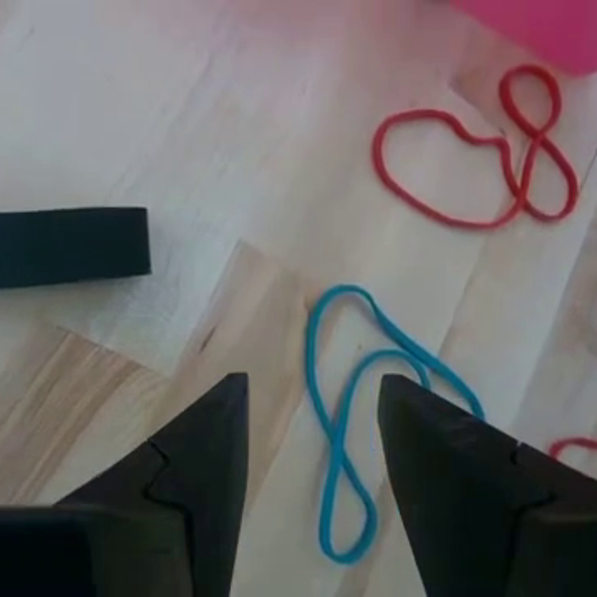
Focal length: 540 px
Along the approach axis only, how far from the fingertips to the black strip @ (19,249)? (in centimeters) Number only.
3.4
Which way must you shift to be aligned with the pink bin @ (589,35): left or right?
right
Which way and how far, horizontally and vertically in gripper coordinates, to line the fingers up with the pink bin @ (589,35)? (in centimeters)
right 10.8, up 8.1
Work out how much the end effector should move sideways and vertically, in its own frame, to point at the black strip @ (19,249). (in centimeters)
left 7.3, up 2.2
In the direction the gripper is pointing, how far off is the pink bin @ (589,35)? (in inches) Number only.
4.8
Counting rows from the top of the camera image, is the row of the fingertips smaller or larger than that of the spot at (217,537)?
smaller
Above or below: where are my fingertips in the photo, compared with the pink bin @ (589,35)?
below
